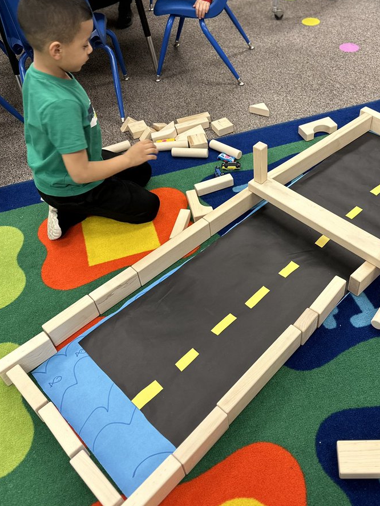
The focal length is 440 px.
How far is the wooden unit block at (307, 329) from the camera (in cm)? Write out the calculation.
Opposite edges: (309, 308), (301, 345)
Real span: about 13.0 cm
Span in the image = sqrt((309 - 301)^2 + (345 - 308)^2) = 38 px
Distance = focal length * real span / span in the image = 440 * 13.0 / 38 = 150.5 cm
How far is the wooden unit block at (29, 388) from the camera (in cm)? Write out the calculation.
Opposite edges: (11, 368), (42, 407)
Real span: about 15.9 cm
Span in the image = sqrt((42 - 11)^2 + (407 - 368)^2) = 50 px
Distance = focal length * real span / span in the image = 440 * 15.9 / 50 = 139.9 cm
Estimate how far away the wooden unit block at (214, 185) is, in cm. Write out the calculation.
Opposite edges: (195, 191), (233, 179)
Real span: about 19.6 cm
Span in the image = sqrt((233 - 195)^2 + (191 - 179)^2) = 40 px
Distance = focal length * real span / span in the image = 440 * 19.6 / 40 = 215.6 cm
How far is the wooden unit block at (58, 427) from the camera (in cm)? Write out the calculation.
Opposite edges: (43, 405), (77, 453)
Real span: about 17.1 cm
Span in the image = sqrt((77 - 43)^2 + (453 - 405)^2) = 59 px
Distance = focal length * real span / span in the image = 440 * 17.1 / 59 = 127.5 cm
